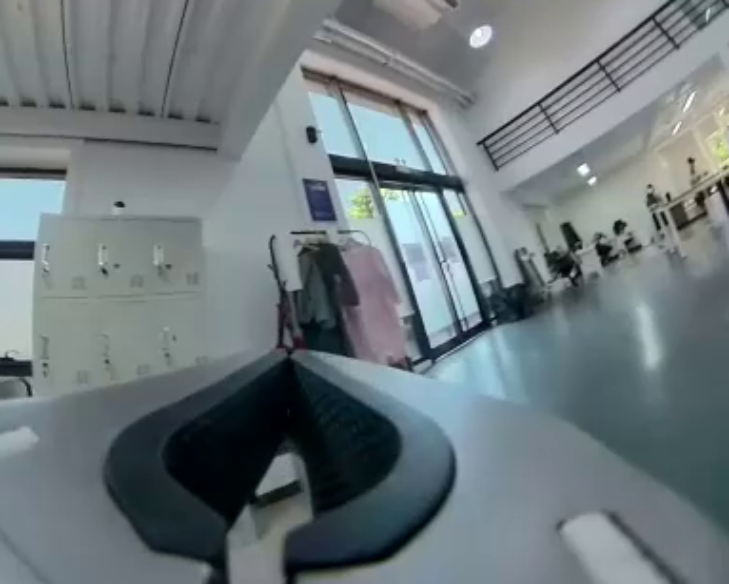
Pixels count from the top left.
What's the distance between the surface at (524, 345) and the surface at (351, 120)? Round it.
=> Roughly 4.0 metres.
Depth to the surface at (157, 2), please. Round it.
=> Looks like 0.7 metres.
Need depth of the surface at (524, 345) from the camera. Round it.
=> Approximately 3.9 metres.
What distance is the surface at (155, 179) from the camera at? Round it.
=> About 1.6 metres from the camera.
